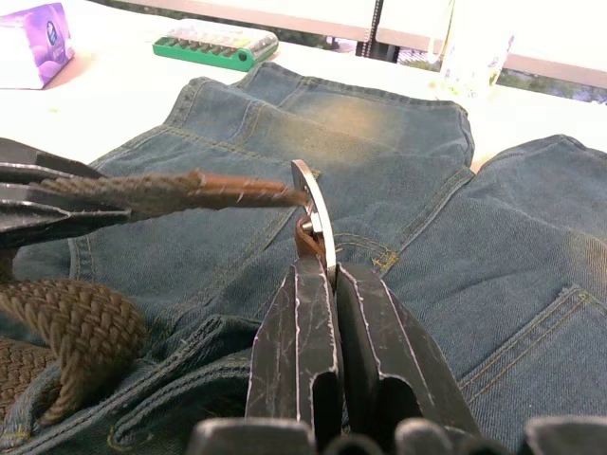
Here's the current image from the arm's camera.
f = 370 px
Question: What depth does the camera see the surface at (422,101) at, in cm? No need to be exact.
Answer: I'd estimate 41 cm.

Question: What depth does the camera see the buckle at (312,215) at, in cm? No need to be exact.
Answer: I'd estimate 11 cm.

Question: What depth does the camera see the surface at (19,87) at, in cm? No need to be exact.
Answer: I'd estimate 37 cm.

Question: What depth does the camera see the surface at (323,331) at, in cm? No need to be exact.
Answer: I'd estimate 7 cm.

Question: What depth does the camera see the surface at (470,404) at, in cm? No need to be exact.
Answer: I'd estimate 16 cm.

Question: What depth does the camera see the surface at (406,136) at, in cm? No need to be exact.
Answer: I'd estimate 35 cm.

